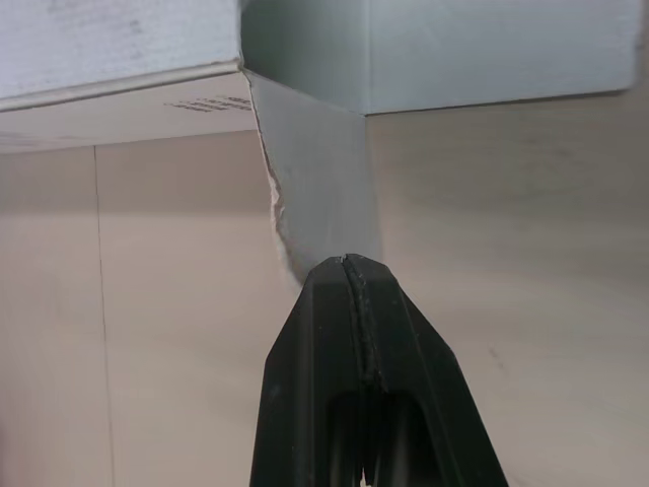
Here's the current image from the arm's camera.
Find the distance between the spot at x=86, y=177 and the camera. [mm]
Roughly 259 millimeters from the viewpoint.
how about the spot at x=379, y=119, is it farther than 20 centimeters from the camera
No.
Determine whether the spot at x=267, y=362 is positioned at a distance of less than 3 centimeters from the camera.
No.
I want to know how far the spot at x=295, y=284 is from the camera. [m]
About 0.089 meters.
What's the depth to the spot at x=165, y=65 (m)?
That's 0.087 meters.
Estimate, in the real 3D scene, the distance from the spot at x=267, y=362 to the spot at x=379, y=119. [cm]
Around 12.7 centimeters, point to point.
